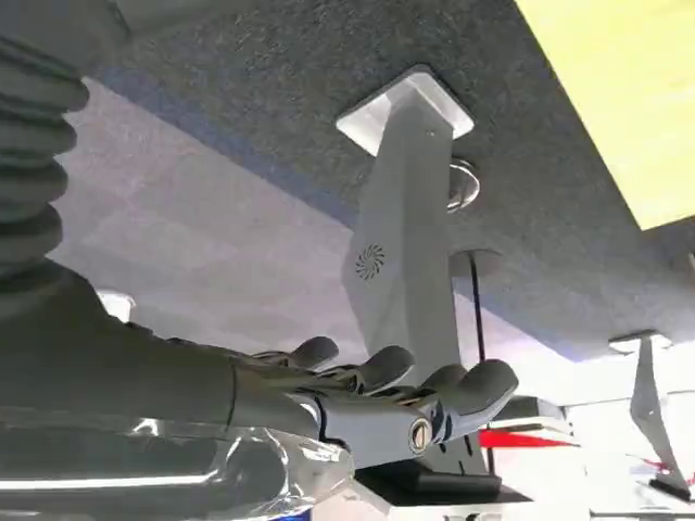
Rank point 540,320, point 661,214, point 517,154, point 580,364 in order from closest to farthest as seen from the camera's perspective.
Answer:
point 661,214
point 517,154
point 540,320
point 580,364

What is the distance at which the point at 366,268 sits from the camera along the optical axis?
1114 millimetres

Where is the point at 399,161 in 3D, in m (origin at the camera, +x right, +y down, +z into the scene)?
(0.130, -0.247, 1.164)

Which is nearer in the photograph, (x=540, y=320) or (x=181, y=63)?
(x=181, y=63)

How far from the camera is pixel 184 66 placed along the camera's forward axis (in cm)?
123.4

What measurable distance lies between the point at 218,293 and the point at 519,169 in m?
1.616

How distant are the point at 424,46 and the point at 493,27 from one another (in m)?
0.169

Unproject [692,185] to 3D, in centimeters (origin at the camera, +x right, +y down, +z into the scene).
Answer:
(34.2, -7.5, 44.3)

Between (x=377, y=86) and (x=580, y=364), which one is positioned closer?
(x=377, y=86)

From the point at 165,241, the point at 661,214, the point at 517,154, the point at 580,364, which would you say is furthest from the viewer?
the point at 580,364

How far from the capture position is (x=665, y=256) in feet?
6.801

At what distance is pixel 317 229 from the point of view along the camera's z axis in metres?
1.924

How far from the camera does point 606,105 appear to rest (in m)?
0.360

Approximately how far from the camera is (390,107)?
129.4cm

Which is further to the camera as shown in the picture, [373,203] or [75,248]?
[75,248]

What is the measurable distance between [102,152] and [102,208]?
34.2 centimetres

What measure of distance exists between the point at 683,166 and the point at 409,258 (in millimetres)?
675

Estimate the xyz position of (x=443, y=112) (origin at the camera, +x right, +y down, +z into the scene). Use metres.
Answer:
(0.272, -0.418, 1.309)

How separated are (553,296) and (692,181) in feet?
7.256

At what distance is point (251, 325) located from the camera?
2.875 metres

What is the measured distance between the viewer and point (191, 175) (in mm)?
1625

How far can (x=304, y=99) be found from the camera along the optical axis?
4.328ft

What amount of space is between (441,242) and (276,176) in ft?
2.285
